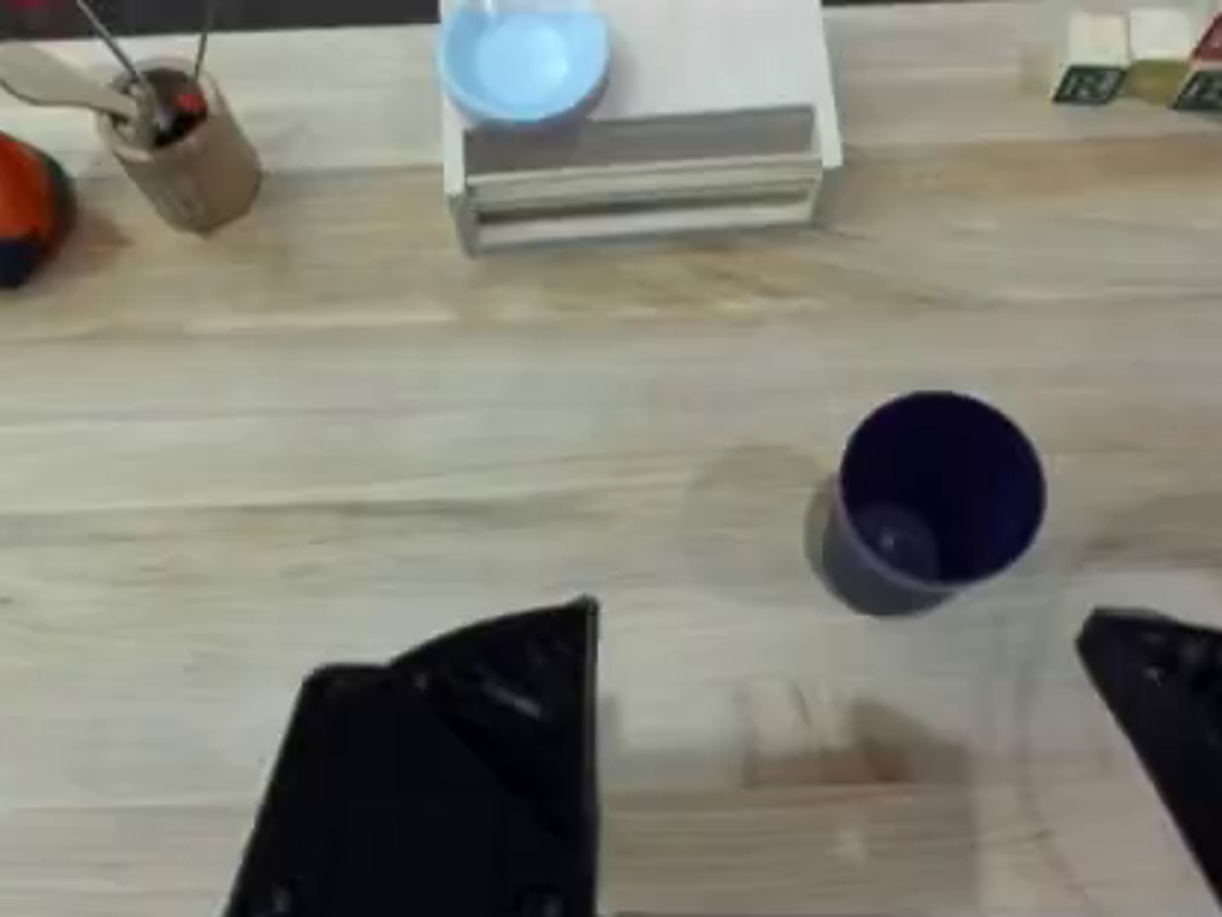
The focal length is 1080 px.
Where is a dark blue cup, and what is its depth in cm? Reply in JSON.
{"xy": [936, 516], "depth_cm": 48.4}
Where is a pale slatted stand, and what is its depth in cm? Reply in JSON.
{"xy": [705, 149], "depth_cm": 51.9}
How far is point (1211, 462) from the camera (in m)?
0.506
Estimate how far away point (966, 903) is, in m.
0.456
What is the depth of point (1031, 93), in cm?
56.3
